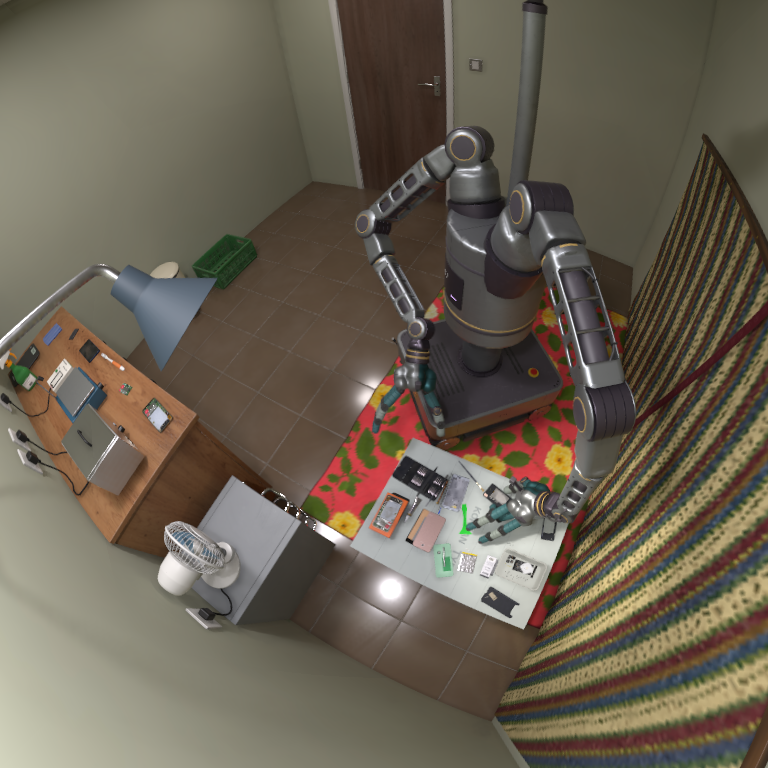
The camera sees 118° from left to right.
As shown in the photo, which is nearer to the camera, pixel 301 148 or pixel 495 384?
pixel 495 384

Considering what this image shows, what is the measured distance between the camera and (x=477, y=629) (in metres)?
1.260

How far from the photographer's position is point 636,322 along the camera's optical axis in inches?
70.45

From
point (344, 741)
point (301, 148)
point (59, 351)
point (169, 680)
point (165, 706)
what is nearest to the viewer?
point (165, 706)

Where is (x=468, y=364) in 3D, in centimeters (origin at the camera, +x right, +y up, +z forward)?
(35.8, 8.3, 155.8)

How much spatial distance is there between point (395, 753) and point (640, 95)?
9.741 feet

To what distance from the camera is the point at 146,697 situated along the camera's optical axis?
339 mm

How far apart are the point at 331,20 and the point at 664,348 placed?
2918mm

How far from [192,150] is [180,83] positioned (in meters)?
0.506

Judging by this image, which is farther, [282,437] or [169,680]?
[282,437]

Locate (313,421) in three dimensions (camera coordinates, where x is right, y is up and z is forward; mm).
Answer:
(-352, -187, 1840)

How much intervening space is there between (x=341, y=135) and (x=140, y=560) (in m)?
3.169

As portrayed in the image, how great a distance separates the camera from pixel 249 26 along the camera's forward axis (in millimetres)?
1703

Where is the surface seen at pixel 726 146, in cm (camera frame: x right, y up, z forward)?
(133.6, 92.6, 79.8)

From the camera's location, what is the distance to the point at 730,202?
0.765 meters

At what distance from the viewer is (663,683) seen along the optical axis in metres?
0.399

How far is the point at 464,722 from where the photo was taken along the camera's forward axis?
93.1cm

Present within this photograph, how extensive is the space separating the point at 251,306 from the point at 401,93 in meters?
1.863

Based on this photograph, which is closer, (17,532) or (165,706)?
(165,706)

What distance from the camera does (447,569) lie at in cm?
118.9

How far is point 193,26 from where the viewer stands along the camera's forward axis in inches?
54.50

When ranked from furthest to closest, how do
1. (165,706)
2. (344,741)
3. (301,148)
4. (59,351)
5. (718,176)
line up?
(301,148), (59,351), (718,176), (344,741), (165,706)

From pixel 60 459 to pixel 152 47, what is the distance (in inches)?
91.44
